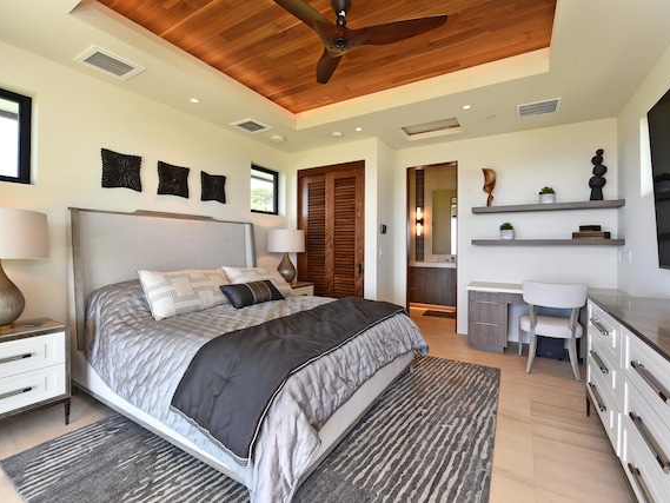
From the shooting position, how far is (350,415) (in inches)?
80.8

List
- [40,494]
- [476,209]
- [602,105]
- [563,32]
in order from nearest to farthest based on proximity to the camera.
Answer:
[40,494] < [563,32] < [602,105] < [476,209]

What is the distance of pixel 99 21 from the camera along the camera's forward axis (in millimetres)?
2228

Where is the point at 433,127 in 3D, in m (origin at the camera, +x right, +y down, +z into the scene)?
(1.31, -1.64, 4.34)

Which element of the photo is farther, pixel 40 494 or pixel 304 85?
pixel 304 85

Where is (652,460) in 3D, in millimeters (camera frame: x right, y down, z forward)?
(1179, 773, 1211)

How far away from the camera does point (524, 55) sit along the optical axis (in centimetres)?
276

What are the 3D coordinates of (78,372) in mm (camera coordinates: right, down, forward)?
(-2110, 996, 2691)

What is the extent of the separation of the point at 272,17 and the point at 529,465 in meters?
3.39

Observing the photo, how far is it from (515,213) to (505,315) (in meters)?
1.32

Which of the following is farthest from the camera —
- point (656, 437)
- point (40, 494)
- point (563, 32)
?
point (563, 32)

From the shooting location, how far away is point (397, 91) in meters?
3.40

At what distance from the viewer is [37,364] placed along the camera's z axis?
2.14 m

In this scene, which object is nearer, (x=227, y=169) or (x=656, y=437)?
(x=656, y=437)

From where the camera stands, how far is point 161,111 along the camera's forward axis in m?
3.40

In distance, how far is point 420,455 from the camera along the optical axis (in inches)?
75.8

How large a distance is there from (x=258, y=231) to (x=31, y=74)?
264 cm

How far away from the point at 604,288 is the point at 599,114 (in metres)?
1.90

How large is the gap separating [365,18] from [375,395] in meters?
2.83

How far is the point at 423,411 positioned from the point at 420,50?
296 cm

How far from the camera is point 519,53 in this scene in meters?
2.81

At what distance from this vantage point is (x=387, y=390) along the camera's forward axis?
8.98ft

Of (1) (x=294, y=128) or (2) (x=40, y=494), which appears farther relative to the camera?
(1) (x=294, y=128)
